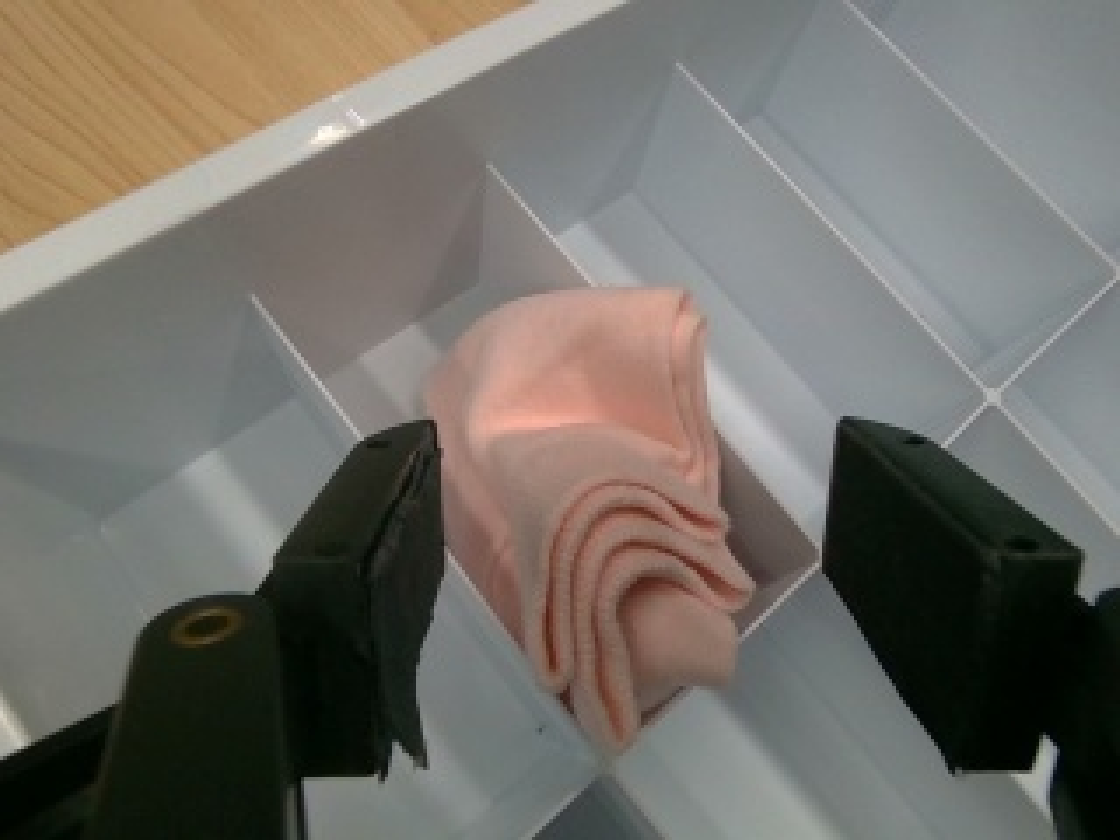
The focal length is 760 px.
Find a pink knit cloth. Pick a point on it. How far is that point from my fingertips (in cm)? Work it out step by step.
Where the fingertips would meet: at (632, 464), depth ≈ 11.2 cm
Pink knit cloth: at (565, 393), depth ≈ 15.4 cm
Forward = object depth - fingertip depth = 15.4 - 11.2 = 4.2 cm
Right of the fingertips ≈ -1.0 cm
Down from the fingertips ≈ -1.2 cm
Total distance = √(forward² + right² + down²) = √(4.2² + (-1.0)² + (-1.2)²) = 4.5 cm
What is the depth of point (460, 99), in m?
0.144
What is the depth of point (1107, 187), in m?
0.231
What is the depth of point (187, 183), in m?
0.123
